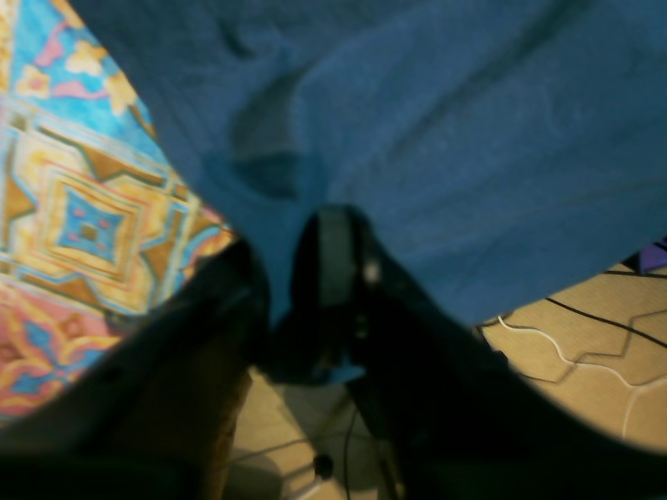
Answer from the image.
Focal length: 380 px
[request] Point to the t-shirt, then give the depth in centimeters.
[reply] x=486, y=139, 16 cm
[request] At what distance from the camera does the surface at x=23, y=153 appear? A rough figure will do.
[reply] about 17 cm
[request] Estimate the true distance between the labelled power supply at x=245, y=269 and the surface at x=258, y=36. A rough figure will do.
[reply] I can't answer that: there isn't a labelled power supply in the photo.
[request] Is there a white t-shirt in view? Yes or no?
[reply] no
